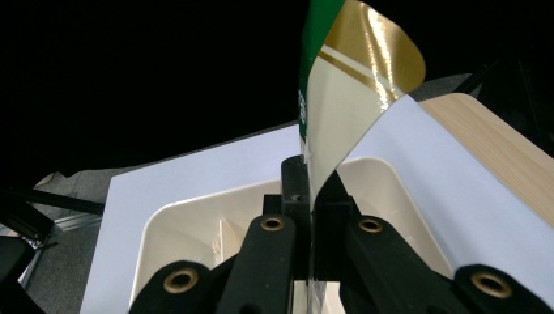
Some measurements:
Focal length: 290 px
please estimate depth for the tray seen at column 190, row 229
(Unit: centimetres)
29.9 centimetres.
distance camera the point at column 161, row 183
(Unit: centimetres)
42.4 centimetres.
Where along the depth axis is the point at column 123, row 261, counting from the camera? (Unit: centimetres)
34.7 centimetres.
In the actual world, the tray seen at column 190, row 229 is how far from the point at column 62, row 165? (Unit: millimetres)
1286 millimetres.
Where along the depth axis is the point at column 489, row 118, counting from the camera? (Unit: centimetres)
43.1 centimetres.
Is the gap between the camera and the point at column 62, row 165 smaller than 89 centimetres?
No.
